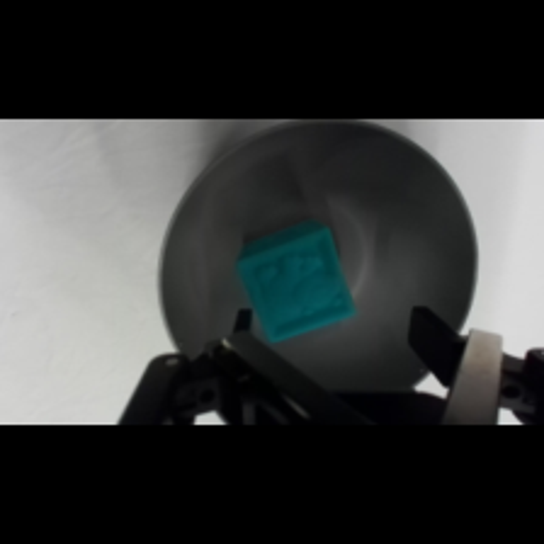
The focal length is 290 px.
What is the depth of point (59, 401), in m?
0.240
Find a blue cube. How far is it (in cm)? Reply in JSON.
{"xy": [295, 290], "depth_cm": 17.4}
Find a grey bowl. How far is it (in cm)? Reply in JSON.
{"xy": [195, 231], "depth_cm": 17.8}
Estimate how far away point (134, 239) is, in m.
0.208
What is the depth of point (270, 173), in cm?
19.0
